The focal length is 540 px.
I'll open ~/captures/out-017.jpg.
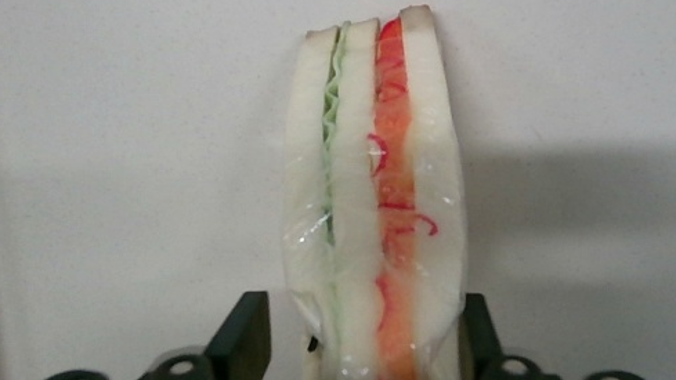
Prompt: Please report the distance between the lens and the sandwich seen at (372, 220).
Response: 142 millimeters

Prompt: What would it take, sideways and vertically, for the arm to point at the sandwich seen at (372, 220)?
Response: Right 3 millimeters, up 35 millimeters

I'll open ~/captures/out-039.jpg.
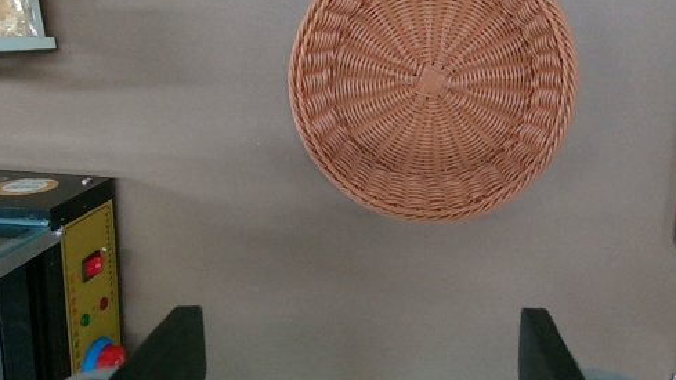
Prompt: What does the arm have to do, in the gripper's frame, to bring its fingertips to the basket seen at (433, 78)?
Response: Right 44 millimeters, up 53 millimeters, forward 437 millimeters

